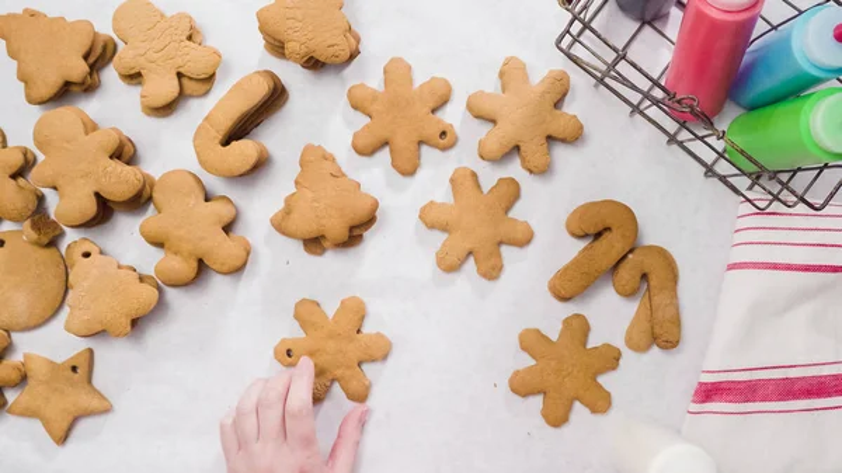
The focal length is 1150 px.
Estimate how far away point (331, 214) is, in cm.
79.6
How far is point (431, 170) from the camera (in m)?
0.830
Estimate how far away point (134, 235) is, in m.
0.835
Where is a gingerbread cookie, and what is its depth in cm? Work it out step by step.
Position in the image: (86, 166)
Endpoints: (41, 115), (128, 207)
Size in the image = sqrt((128 - 41)^2 + (207 - 115)^2) = 127 px
Real size ≈ 8.8 cm
Distance = focal length * real size / size in the image = 1150 * 8.8 / 127 = 79.7 cm
